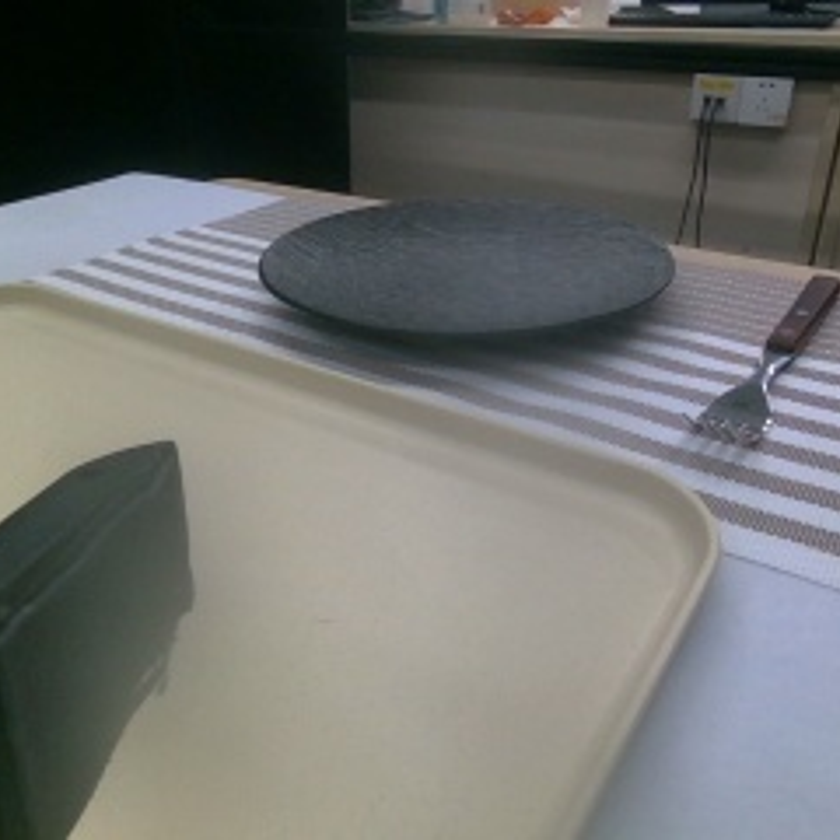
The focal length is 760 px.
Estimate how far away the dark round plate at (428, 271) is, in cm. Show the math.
True size ~ 20.1 cm
Edges: (260, 269), (673, 269)
Size in pixels = 673 - 260 = 413 px
Distance = focal length * true size / size in pixels = 760 * 20.1 / 413 = 37.0 cm
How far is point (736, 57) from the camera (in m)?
1.324
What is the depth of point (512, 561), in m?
0.211
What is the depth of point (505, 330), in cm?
31.2
